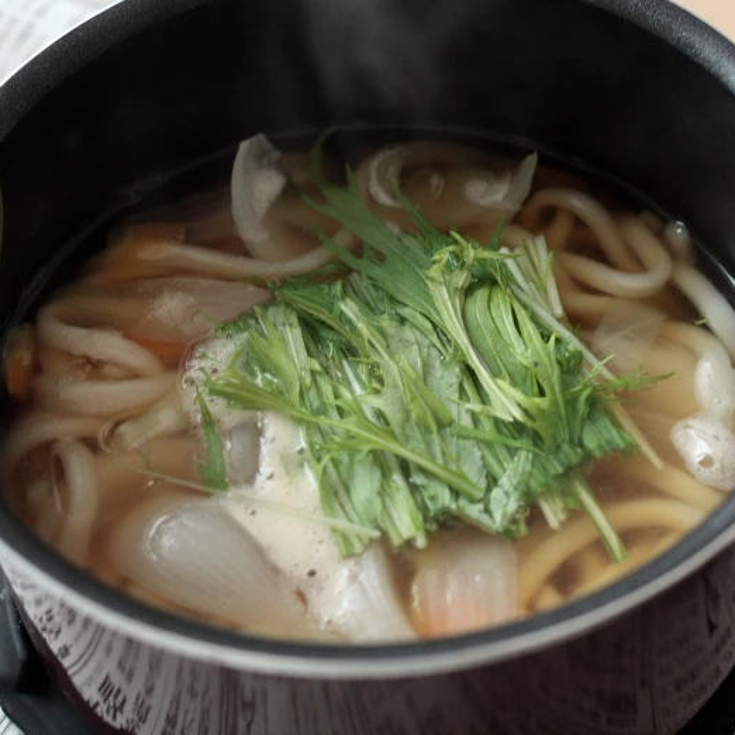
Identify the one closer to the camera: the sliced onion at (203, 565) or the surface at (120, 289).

the sliced onion at (203, 565)

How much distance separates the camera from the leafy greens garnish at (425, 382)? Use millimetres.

333 mm

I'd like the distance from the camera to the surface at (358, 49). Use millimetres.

379 mm

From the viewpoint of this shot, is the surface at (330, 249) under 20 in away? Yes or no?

yes

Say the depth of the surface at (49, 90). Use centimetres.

33.2 cm

